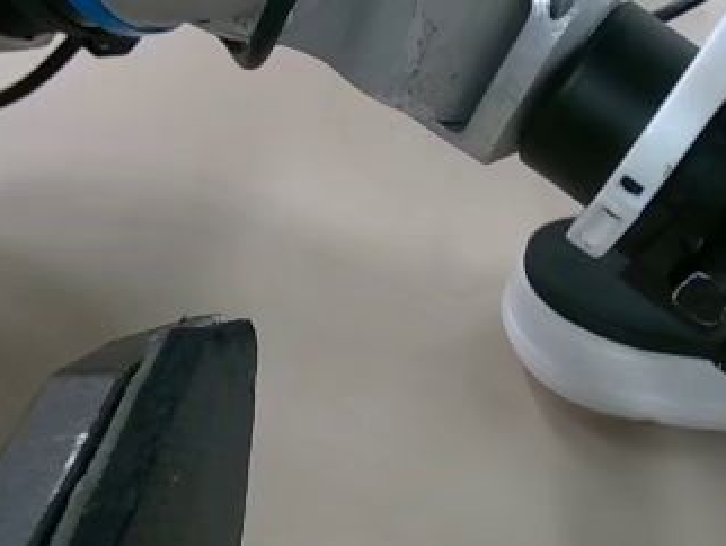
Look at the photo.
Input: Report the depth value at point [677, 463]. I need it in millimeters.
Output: 246 mm.
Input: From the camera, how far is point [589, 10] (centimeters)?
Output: 19.2 cm.
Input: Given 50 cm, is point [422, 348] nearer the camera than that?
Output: Yes.
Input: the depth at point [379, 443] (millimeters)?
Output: 246 mm.
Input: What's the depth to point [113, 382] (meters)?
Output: 0.075 m.
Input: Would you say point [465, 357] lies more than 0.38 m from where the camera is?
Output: No.
